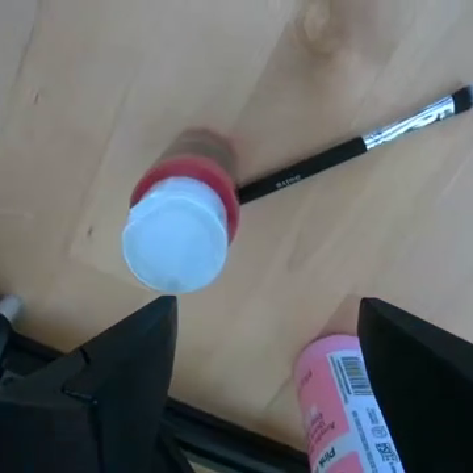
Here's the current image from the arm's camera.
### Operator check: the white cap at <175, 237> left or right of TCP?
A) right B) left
B

